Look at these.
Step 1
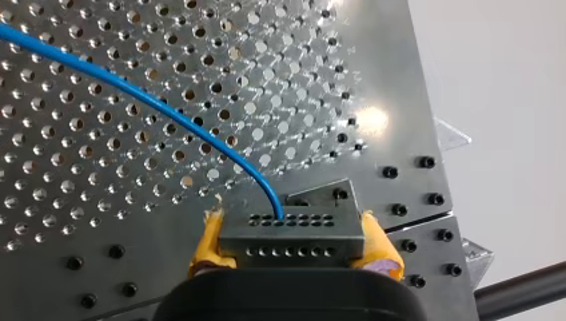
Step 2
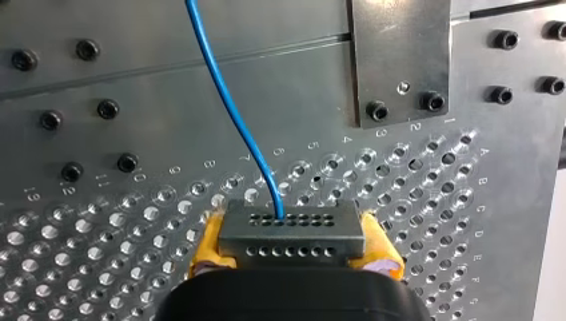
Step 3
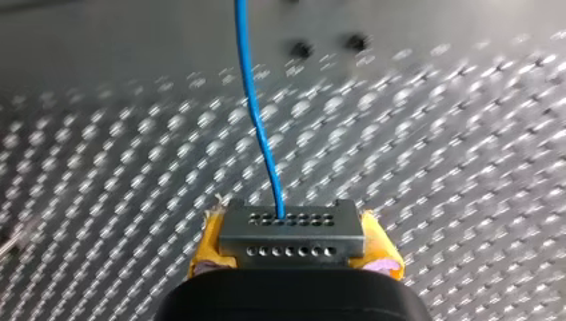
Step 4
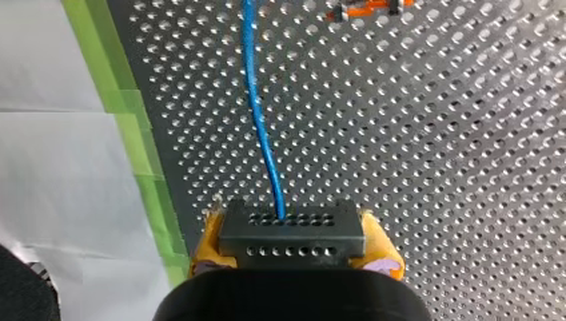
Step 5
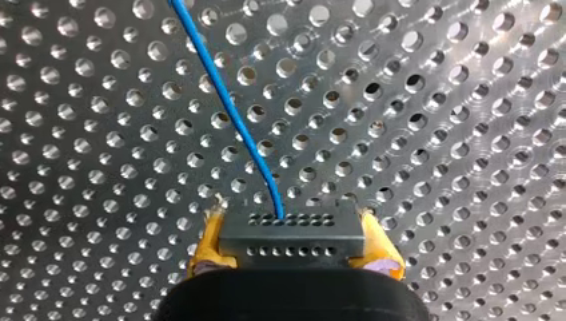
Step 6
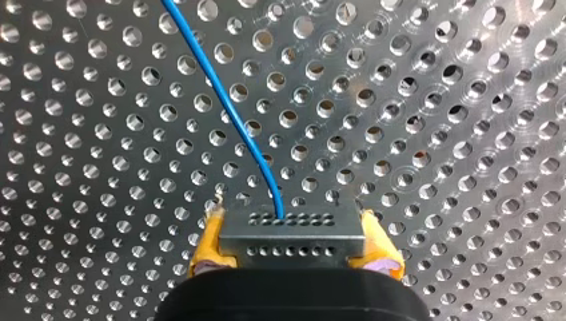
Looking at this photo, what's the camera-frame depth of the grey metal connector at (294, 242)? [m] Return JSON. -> {"value_m": 0.113}
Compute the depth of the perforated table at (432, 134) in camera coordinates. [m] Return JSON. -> {"value_m": 0.206}
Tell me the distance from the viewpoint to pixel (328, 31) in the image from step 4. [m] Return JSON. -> {"value_m": 0.352}
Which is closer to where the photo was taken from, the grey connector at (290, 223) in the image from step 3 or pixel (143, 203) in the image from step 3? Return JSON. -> {"value": "grey connector at (290, 223) in the image from step 3"}
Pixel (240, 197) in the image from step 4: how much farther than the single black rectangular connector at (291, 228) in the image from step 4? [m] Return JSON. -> {"value_m": 0.357}
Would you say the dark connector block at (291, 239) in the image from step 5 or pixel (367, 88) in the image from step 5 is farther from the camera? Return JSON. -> {"value": "pixel (367, 88) in the image from step 5"}
